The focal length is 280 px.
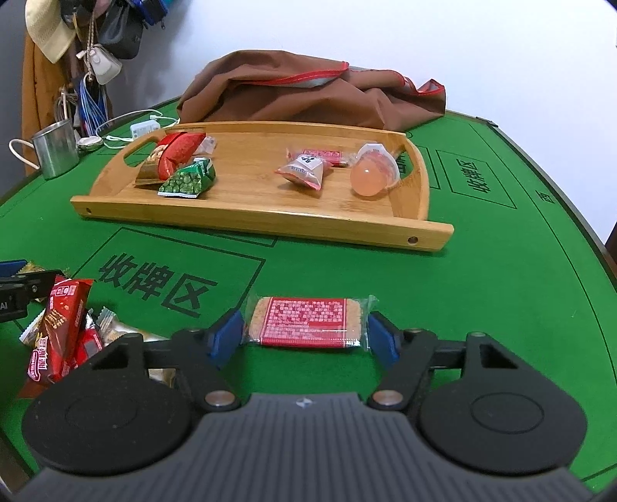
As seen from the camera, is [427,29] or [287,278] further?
[427,29]

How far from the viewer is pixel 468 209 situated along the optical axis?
0.918 ft

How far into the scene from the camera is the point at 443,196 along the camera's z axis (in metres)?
0.299

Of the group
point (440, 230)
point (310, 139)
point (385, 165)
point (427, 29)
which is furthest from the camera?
point (427, 29)

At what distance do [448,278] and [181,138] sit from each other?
0.991 feet

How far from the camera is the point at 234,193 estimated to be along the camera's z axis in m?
0.270

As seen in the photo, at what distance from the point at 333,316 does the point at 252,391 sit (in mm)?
59

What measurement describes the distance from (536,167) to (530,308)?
16.16 inches

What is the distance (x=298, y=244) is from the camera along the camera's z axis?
0.227 m

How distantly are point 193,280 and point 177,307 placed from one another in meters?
0.026

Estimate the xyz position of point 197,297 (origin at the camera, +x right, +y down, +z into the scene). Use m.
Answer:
(-0.072, 0.034, 0.184)

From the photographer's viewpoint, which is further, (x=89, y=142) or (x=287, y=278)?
(x=89, y=142)

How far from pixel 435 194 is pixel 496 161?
0.245 m

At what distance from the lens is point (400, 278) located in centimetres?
20.1

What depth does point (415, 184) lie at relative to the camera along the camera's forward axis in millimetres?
242

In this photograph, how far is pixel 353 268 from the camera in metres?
0.209

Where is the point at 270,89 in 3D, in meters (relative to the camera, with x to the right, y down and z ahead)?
(-0.052, -0.243, 0.397)

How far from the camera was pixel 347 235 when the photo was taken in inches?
8.52

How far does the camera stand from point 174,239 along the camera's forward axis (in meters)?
0.230

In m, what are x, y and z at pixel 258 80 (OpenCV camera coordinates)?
(-0.068, -0.247, 0.375)

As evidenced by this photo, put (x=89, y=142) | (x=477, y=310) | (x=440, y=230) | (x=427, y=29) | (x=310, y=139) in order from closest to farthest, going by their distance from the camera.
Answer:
(x=477, y=310), (x=440, y=230), (x=310, y=139), (x=89, y=142), (x=427, y=29)

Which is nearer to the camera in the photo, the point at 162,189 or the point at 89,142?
the point at 162,189

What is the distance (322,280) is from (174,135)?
0.237 metres
